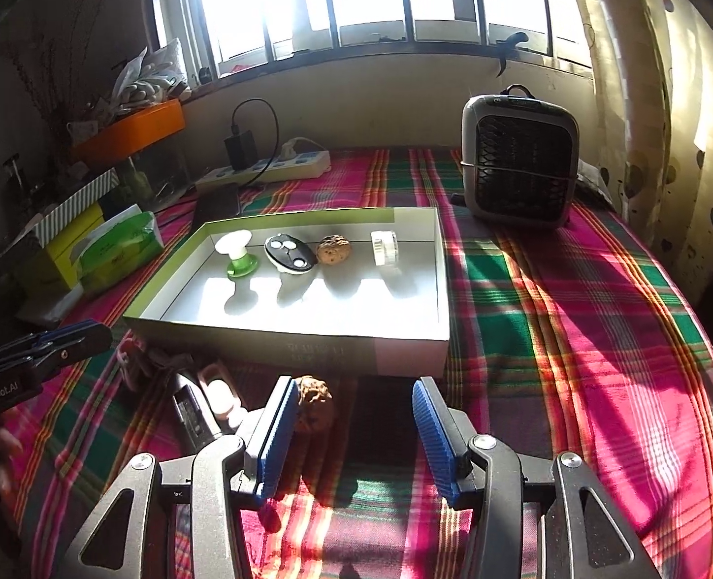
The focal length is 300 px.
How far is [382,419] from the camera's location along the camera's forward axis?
0.15 metres

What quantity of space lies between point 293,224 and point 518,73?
0.52 m

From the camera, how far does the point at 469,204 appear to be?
0.958 ft

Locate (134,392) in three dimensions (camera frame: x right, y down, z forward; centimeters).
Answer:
(-17.4, 7.8, 18.1)

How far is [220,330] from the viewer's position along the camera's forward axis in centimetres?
17.0

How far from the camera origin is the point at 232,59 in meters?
0.54

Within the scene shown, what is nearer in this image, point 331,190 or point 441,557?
point 441,557

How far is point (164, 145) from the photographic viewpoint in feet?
1.70

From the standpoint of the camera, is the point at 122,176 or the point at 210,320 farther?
the point at 122,176

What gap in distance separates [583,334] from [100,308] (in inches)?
19.38

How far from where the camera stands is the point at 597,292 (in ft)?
0.66

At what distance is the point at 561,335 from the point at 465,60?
517mm

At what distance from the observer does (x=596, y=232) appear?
0.27m

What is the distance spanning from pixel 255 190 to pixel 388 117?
28.9 centimetres

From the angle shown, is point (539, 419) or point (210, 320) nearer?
point (539, 419)

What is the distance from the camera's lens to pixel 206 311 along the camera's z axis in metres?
0.24

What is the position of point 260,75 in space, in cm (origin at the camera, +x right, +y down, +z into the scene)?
(-19.5, -44.5, 48.9)

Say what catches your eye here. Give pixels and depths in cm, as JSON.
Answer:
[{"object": "shallow white cardboard box", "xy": [405, 345], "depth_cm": 15.0}, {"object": "wrinkled brown walnut", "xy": [313, 404], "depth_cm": 13.7}]
